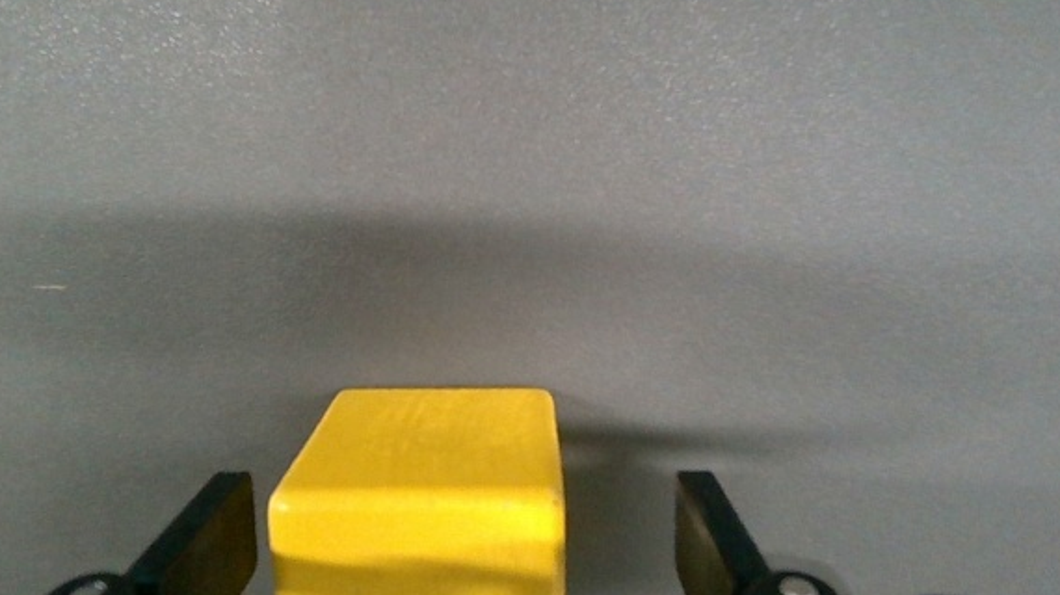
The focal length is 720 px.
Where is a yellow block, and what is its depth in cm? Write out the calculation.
Position in the image: (415, 514)
Edge pixels: (270, 537), (562, 537)
Size in pixels = 562 - 270 = 292 px
Real size ≈ 4.8 cm
Depth = focal length * real size / size in pixels = 720 * 4.8 / 292 = 11.8 cm
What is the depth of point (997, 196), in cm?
16.0
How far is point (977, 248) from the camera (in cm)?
16.2
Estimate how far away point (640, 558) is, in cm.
17.4
